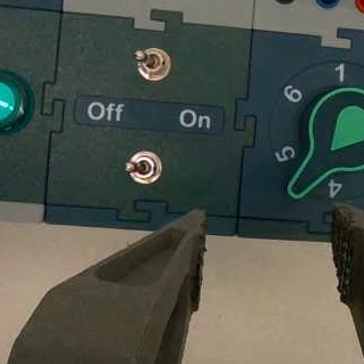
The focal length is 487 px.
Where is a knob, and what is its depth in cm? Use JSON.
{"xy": [348, 134], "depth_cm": 23.6}
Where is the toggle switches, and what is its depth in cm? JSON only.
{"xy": [144, 167], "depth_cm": 24.9}
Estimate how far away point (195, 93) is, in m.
0.252
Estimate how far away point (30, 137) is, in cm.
24.5
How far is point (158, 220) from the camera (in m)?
0.250
